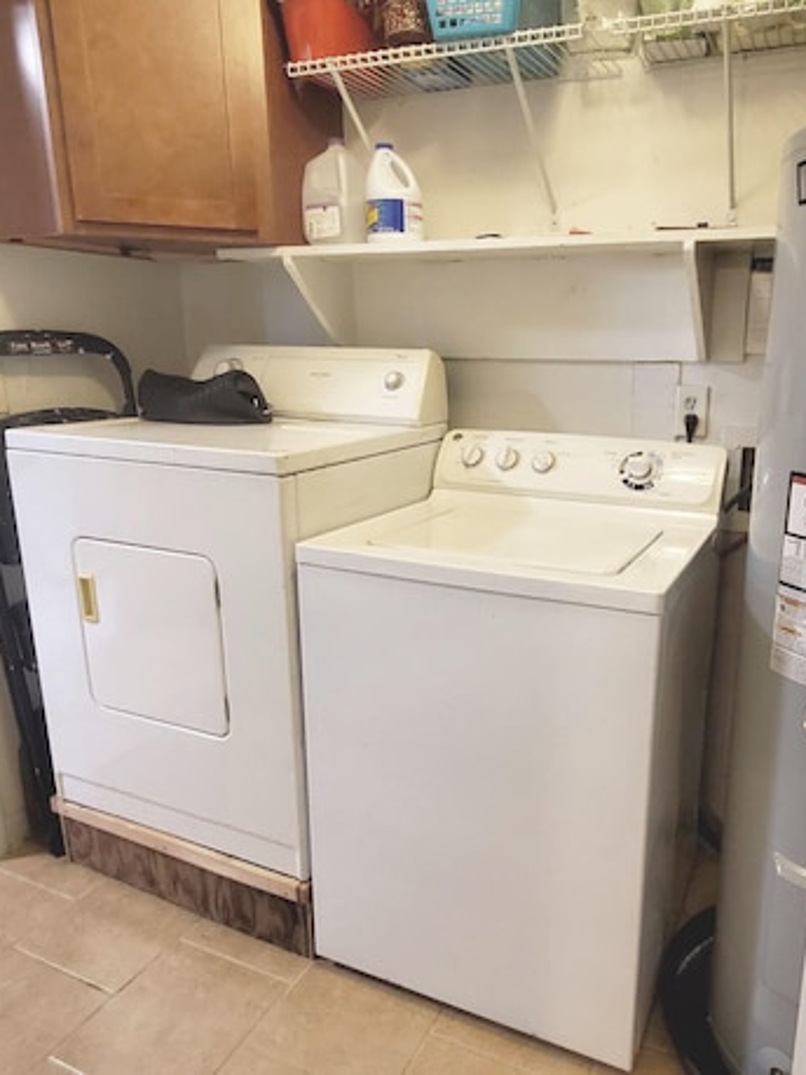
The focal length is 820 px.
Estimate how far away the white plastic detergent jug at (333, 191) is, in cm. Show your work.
Endpoints: (332, 138), (336, 244)
True size ~ 24.7 cm
Size in the image = sqrt((336 - 332)**2 + (244 - 138)**2) = 106 px
Depth = focal length * true size / size in the image = 820 * 24.7 / 106 = 191.1 cm
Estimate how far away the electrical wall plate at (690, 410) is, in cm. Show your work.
Endpoints: (693, 384), (689, 443)
True size ~ 12.7 cm
Size in the image = sqrt((693 - 689)**2 + (443 - 384)**2) = 59 px
Depth = focal length * true size / size in the image = 820 * 12.7 / 59 = 176.5 cm
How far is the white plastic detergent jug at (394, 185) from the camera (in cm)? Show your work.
Endpoints: (390, 143), (392, 239)
True size ~ 21.2 cm
Size in the image = sqrt((392 - 390)**2 + (239 - 143)**2) = 96 px
Depth = focal length * true size / size in the image = 820 * 21.2 / 96 = 181.1 cm
